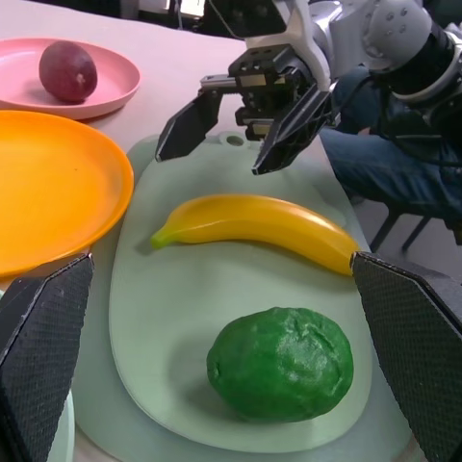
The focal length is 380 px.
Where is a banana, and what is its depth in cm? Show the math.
Location: (221, 217)
Edges: (169, 216), (356, 243)
Apparent size = √((356 − 169)² + (243 − 216)²) = 189 px
Physical size ≈ 13.8 cm
Distance = focal length × physical size ÷ apparent size = 380 × 13.8 ÷ 189 = 27.7 cm
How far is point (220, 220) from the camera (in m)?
0.270
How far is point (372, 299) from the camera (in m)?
0.093
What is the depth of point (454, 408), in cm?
6.4
